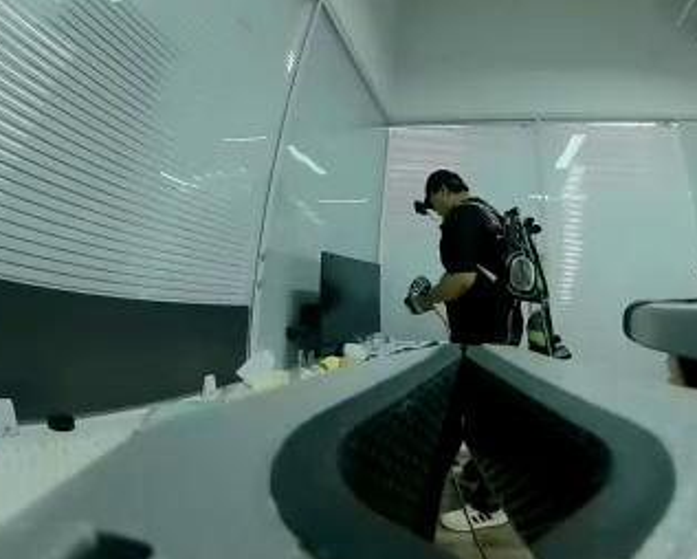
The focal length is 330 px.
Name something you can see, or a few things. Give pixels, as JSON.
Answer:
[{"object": "dark strip", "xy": [84, 344]}]

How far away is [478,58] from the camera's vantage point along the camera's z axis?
2166mm

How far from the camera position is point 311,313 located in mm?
1645

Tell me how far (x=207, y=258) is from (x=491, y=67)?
249.5cm

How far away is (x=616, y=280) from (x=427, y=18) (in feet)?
9.079

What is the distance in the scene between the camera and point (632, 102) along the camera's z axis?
170.1 cm

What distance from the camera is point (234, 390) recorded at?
1.011m

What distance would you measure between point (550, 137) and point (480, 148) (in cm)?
57.7

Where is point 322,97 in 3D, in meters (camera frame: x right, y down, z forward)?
(-0.175, -0.883, 1.534)

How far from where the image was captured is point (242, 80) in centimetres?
103.0

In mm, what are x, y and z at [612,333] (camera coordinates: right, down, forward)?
(1760, 492, 1881)

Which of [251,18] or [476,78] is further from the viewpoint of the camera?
[476,78]

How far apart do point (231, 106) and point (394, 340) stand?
1744mm

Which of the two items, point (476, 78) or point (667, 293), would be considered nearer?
point (667, 293)

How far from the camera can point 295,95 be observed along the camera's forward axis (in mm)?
1320

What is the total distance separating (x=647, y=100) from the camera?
5.391 feet

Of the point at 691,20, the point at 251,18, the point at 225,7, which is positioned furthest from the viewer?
the point at 691,20

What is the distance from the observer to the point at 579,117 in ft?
6.198
